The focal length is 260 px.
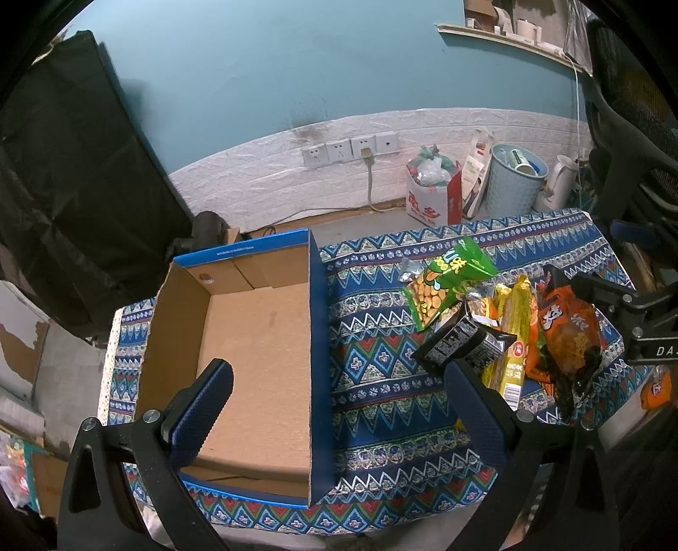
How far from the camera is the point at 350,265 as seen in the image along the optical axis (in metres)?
0.408

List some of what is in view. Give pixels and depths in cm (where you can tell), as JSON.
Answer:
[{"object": "pale bin", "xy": [515, 177], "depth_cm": 70.7}, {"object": "black pack", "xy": [460, 340], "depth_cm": 25.5}, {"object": "green bag", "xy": [451, 281], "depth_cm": 30.9}, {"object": "blue patterned cloth", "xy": [381, 382], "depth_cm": 29.8}, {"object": "empty blue cardboard box", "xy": [254, 356], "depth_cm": 36.1}, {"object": "white kettle", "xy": [562, 179]}]

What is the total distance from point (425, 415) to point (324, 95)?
0.866 metres

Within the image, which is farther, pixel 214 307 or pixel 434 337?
pixel 214 307

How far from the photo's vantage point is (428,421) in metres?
0.267

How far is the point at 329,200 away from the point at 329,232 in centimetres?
13.2

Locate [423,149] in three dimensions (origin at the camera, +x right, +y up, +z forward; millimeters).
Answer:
(296, 463, 771)

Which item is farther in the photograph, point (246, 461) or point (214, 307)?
point (214, 307)

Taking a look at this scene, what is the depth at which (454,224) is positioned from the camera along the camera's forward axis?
34.58 inches

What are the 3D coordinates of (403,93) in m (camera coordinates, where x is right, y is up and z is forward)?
(0.221, 0.636, 0.671)

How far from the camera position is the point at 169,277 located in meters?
0.335

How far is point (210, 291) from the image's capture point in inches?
16.87

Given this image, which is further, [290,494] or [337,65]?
[337,65]

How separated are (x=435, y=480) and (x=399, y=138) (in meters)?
0.961

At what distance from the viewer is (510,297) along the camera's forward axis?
299 mm

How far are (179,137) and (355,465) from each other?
102.0cm

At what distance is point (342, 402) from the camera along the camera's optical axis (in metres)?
0.301

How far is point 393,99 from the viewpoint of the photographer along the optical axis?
2.273ft
